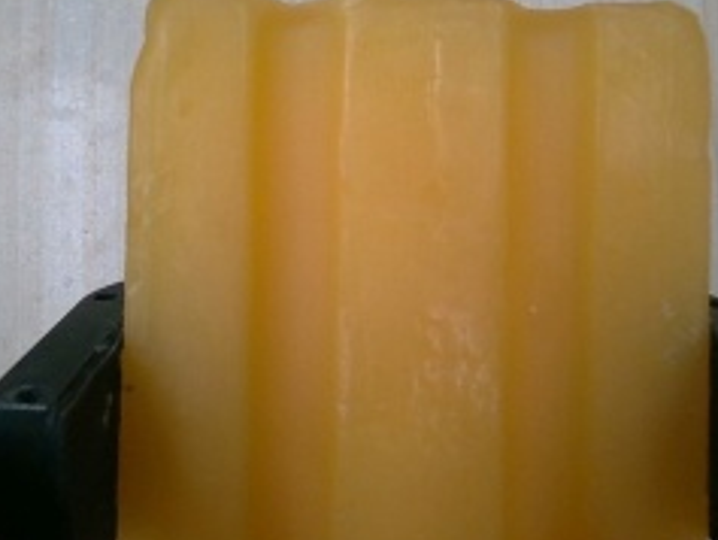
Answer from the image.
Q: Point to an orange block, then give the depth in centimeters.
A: (416, 313), 7.5 cm
